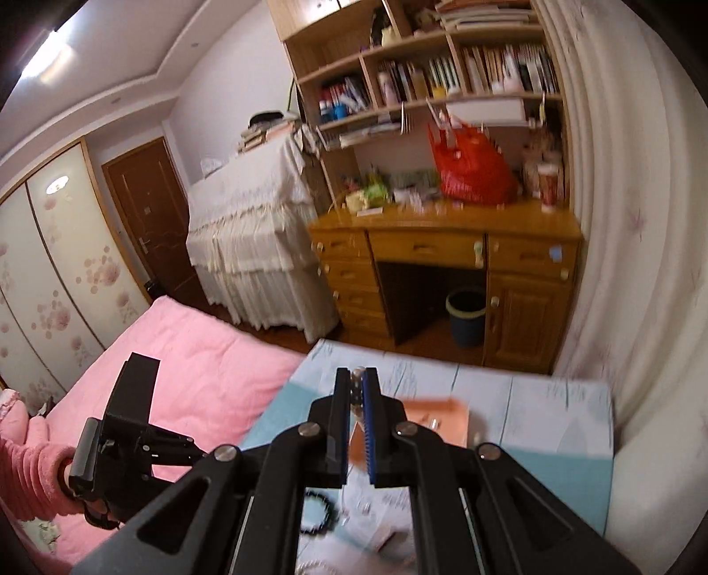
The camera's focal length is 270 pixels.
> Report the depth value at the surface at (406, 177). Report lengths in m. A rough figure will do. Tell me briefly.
About 1.4m from the camera.
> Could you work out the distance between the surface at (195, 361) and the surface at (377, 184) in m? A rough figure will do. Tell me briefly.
roughly 1.3m
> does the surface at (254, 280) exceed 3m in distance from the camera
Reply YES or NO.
NO
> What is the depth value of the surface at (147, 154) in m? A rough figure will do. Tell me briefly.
Somewhere near 2.2m.
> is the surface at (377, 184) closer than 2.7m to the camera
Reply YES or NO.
YES
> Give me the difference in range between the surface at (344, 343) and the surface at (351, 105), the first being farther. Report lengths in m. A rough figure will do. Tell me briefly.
About 0.5m further away.
